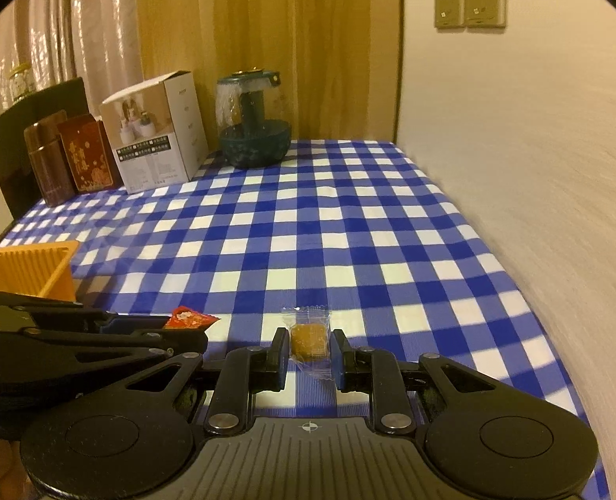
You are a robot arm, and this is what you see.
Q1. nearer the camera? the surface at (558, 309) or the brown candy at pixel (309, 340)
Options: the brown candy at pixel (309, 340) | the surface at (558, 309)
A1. the brown candy at pixel (309, 340)

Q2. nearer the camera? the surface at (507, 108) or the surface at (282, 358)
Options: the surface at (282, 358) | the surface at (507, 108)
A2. the surface at (282, 358)

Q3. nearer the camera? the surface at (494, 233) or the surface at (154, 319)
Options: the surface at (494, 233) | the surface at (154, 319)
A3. the surface at (154, 319)

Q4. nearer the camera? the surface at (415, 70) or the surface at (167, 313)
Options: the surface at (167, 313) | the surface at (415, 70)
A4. the surface at (167, 313)

